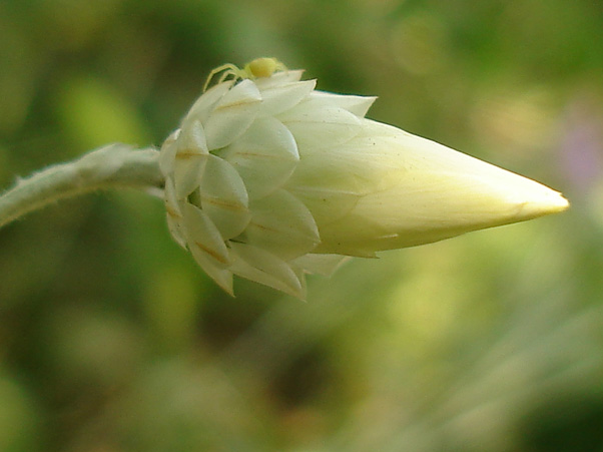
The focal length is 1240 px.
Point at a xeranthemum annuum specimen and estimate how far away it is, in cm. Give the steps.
Position in the image: (319, 181)
Opposite edges: (159, 163), (565, 202)
Size in pixels = √((565 − 159)² + (202 − 163)²) = 408 px
Physical size ≈ 2.1 cm
Depth = focal length × physical size / size in pixels = 1240 × 2.1 / 408 = 6.4 cm
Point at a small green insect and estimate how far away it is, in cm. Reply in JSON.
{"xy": [243, 72], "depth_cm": 6.9}
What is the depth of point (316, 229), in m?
0.06
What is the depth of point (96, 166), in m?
0.07
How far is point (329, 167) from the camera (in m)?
0.06
